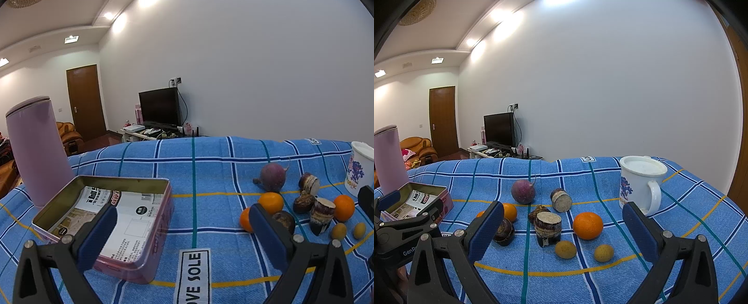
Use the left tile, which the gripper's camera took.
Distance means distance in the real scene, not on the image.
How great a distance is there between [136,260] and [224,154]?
0.832 ft

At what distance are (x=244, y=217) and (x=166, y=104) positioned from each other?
1761 millimetres

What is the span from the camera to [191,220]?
21.2cm

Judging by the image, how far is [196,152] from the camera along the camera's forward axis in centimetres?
32.5

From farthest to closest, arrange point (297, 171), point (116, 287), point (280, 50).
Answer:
point (280, 50), point (297, 171), point (116, 287)

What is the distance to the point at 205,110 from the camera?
5.218 ft

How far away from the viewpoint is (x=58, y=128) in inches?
105.20

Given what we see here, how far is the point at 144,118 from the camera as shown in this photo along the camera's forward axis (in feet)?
7.198

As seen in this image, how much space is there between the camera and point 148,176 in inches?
12.20

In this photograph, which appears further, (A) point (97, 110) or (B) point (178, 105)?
(A) point (97, 110)

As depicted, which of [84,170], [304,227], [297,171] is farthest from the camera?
[84,170]

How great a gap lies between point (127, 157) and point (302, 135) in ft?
3.980

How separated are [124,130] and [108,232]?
236.1 centimetres

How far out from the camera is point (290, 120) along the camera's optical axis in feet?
3.334

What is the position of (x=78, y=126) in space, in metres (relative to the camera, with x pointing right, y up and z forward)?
(-2.863, 0.707, 3.429)

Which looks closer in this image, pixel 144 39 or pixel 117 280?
pixel 117 280

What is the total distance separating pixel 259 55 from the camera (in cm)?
100.4

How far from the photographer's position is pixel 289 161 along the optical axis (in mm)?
283

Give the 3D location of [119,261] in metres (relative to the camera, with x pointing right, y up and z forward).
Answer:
(-0.061, -0.099, 0.109)

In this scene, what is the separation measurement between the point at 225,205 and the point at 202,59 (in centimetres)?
154.2

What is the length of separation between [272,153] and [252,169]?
0.189 ft

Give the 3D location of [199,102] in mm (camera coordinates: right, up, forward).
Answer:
(136, 522, 1608)

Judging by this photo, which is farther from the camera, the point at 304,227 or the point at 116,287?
the point at 304,227
